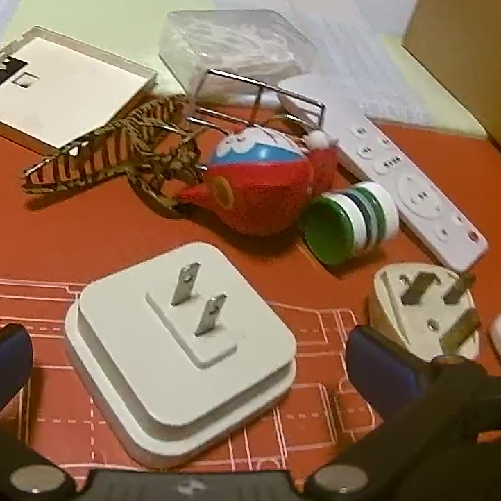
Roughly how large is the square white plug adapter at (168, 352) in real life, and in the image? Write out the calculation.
Actual size: about 6.3 cm
Edges: (95, 400), (258, 295)
Size in pixels = sqrt((258 - 95)^2 + (400 - 295)^2) = 194 px
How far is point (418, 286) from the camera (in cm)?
18.3
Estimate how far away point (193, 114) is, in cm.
28.3
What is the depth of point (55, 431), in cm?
15.2
